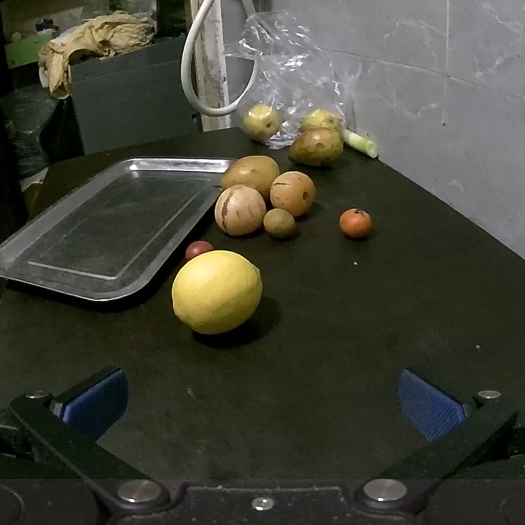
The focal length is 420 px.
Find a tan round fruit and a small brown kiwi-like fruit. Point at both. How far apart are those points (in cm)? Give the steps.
Tan round fruit: pixel (292, 193), depth ≈ 40.8 cm
Small brown kiwi-like fruit: pixel (279, 223), depth ≈ 38.6 cm
Offset across the image ≈ 3.6 cm
Depth offset = 40.8 − 38.6 = 2.2 cm
Distance = √(offset across the image² + depth offset²) = √(3.6² + 2.2²) = 4.2 cm
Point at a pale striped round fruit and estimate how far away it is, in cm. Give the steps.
Pixel: (240, 209)
Opposite edges: (214, 210), (266, 210)
Size in the image = 266 − 214 = 52 px
True size ≈ 4.9 cm
Depth = focal length × true size ÷ size in the image = 420 × 4.9 ÷ 52 = 39.6 cm
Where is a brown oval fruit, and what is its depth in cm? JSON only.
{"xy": [250, 173], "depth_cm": 42.8}
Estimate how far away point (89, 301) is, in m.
0.313
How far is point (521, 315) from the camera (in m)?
0.287
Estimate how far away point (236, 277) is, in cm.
26.9
